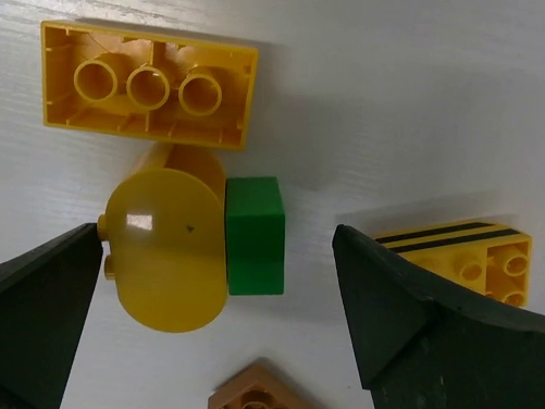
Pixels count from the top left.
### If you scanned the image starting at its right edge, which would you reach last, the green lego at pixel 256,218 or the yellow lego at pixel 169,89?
the yellow lego

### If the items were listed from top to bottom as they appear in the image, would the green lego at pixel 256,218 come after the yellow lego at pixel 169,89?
yes

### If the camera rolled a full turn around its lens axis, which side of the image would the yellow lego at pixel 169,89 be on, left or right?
left

